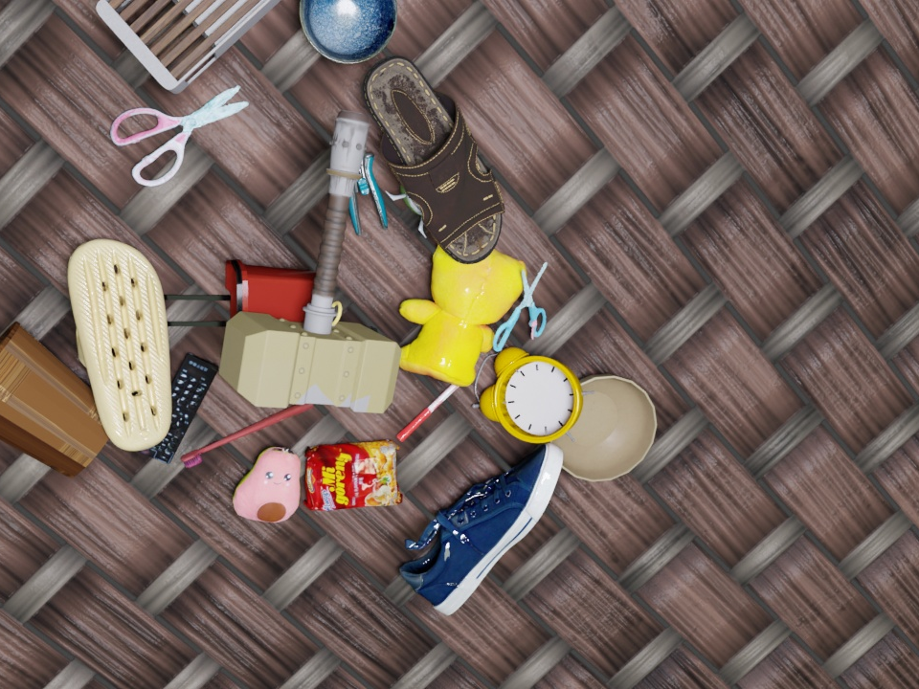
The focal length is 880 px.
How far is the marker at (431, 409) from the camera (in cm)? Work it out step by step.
Edges: (397, 441), (456, 385)
Actual size parallel to the image plane: about 11.0 cm
Apparent size = sqrt((456 - 397)^2 + (441 - 385)^2) = 81 px
Distance from the camera = focal length * actual size / apparent size = 880 * 11.0 / 81 = 119.5 cm
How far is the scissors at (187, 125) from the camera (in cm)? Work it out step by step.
Edges: (131, 170), (248, 104)
Actual size parallel to the image plane: about 16.5 cm
Apparent size = sqrt((248 - 131)^2 + (170 - 104)^2) = 134 px
Distance from the camera = focal length * actual size / apparent size = 880 * 16.5 / 134 = 108.4 cm
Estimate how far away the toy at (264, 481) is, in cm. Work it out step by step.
Edges: (272, 446), (273, 523)
Actual size parallel to the image plane: about 10.3 cm
Apparent size = sqrt((273 - 272)^2 + (523 - 446)^2) = 77 px
Distance from the camera = focal length * actual size / apparent size = 880 * 10.3 / 77 = 117.7 cm
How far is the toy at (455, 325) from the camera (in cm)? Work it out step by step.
Edges: (495, 251), (425, 375)
Actual size parallel to the image plane: about 18.4 cm
Apparent size = sqrt((495 - 425)^2 + (375 - 251)^2) = 142 px
Distance from the camera = focal length * actual size / apparent size = 880 * 18.4 / 142 = 114.0 cm
